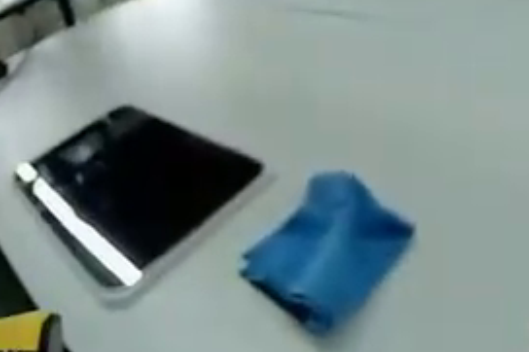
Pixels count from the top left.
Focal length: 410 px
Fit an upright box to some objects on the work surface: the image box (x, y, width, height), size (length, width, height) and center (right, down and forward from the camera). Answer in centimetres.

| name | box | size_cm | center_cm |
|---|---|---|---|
| blue cloth | [241, 173, 173, 161] | [9.8, 7.4, 2.8] | [3.7, 4.4, 24.3] |

